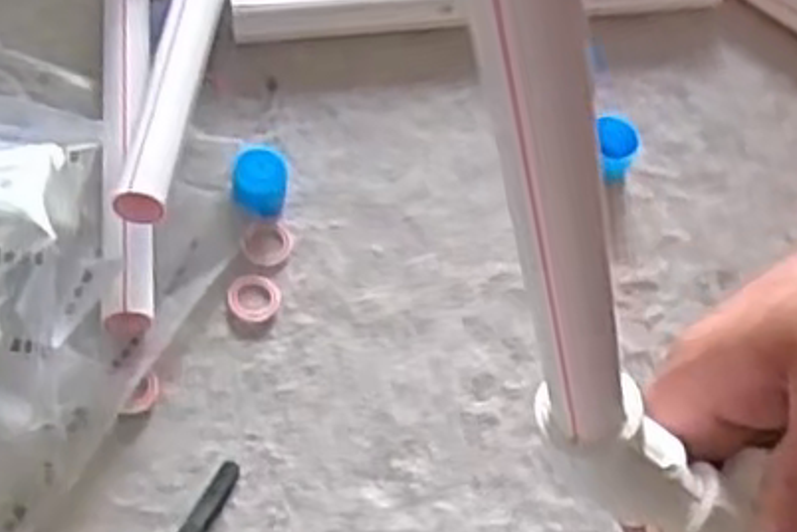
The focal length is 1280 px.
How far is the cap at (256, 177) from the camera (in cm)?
53.5
